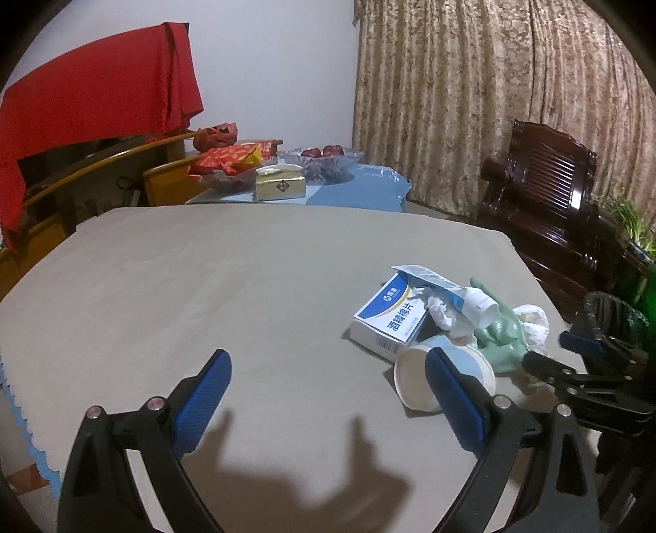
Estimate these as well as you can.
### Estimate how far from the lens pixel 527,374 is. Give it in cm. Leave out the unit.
19

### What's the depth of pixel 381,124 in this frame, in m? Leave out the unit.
2.03

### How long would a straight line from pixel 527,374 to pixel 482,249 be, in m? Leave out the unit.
0.28

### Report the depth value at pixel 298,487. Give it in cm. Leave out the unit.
13

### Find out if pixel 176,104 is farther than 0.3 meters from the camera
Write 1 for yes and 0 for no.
1

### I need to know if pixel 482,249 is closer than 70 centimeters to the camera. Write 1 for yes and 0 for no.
1

